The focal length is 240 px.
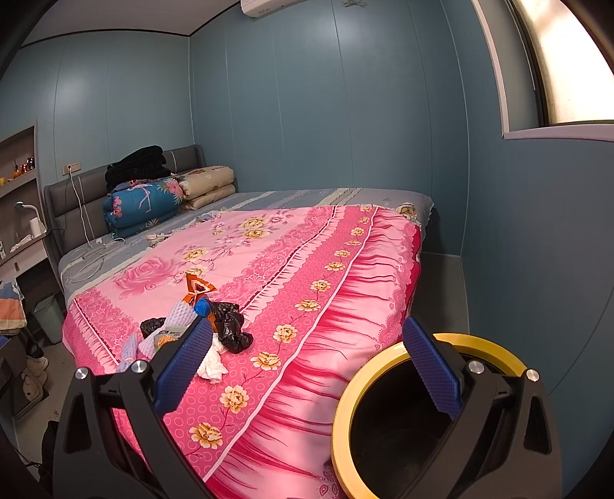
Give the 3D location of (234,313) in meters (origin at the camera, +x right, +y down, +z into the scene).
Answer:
(-0.148, 0.128, 0.446)

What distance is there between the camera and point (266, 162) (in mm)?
2027

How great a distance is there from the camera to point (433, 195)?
146.5 cm

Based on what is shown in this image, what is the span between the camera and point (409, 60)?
111.8cm

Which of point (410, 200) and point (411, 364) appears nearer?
point (411, 364)

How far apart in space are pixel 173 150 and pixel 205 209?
99.9 centimetres

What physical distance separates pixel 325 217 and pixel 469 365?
3.172ft

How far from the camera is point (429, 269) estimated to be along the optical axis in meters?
1.429

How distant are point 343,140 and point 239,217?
0.991 m

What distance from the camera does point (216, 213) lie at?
135.7 cm

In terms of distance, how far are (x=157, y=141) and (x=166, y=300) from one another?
2.208 meters

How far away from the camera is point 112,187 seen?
1281 mm

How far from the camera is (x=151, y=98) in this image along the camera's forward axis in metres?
1.693

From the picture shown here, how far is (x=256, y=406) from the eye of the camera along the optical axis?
0.938 ft

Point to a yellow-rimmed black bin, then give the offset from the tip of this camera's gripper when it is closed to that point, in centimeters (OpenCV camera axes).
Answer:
(345, 403), offset (4.0, 13.6, 9.1)

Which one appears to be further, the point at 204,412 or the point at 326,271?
the point at 326,271

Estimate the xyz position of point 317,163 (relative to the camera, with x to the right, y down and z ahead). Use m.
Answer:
(0.074, -0.689, 1.806)

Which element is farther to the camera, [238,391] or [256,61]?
[256,61]
